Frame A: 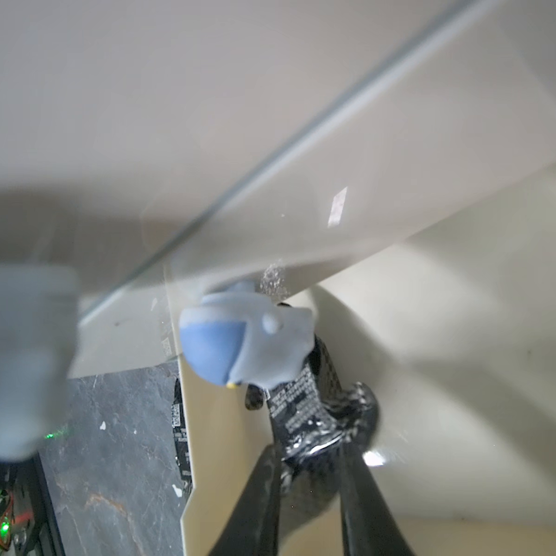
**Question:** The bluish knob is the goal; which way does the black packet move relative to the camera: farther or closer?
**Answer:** Closer

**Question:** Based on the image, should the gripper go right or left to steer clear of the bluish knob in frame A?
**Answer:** Right

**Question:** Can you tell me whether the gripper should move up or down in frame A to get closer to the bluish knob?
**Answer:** Up

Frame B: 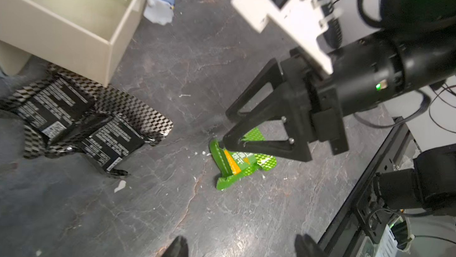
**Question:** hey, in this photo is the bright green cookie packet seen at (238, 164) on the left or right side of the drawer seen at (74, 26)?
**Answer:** Right

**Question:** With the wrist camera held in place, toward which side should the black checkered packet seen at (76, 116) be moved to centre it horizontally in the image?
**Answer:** Right

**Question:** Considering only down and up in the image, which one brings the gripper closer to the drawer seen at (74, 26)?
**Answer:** Up

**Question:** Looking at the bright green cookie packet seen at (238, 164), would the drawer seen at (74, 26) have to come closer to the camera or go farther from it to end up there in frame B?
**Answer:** Farther

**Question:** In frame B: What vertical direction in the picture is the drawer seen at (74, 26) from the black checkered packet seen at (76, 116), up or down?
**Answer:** Up

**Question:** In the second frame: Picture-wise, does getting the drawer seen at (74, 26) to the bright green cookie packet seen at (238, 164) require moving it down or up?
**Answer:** Down

